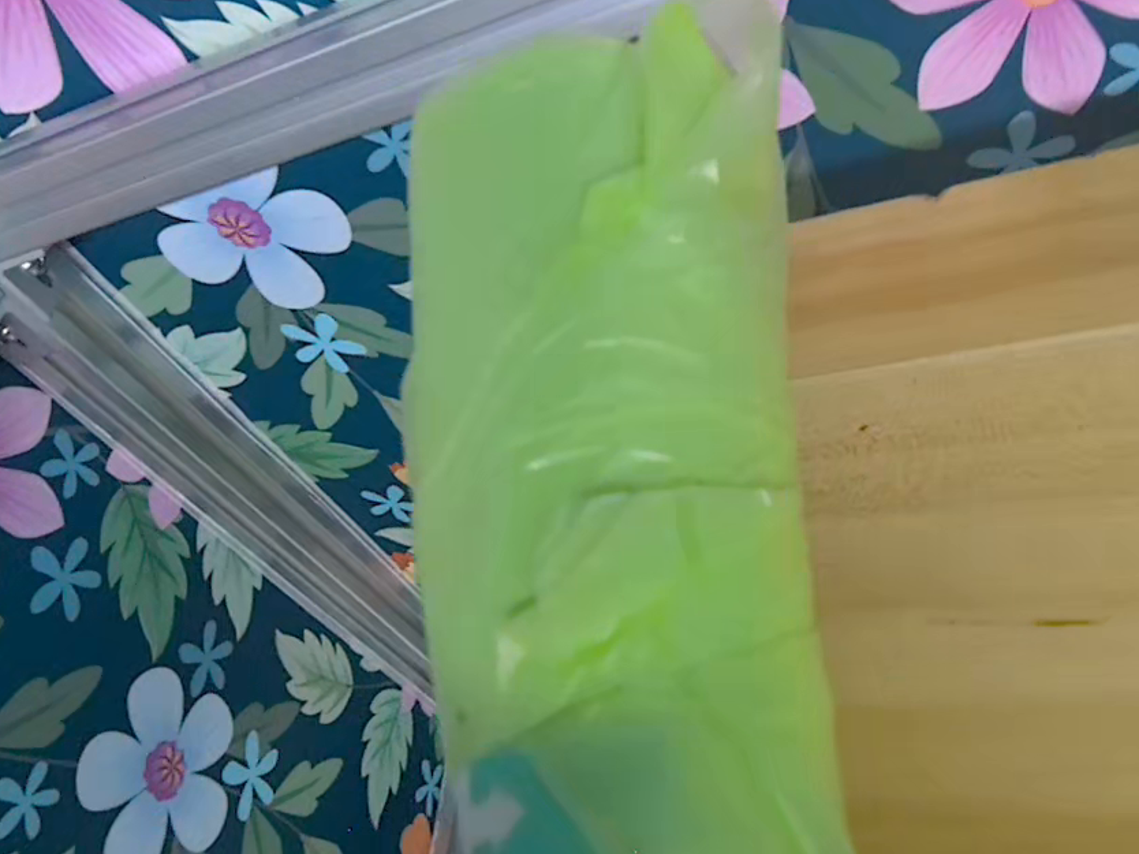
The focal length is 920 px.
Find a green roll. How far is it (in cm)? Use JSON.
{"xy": [613, 554], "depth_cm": 8.4}
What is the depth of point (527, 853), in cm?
7.9
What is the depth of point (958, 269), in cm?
21.9
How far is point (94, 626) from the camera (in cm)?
41.9
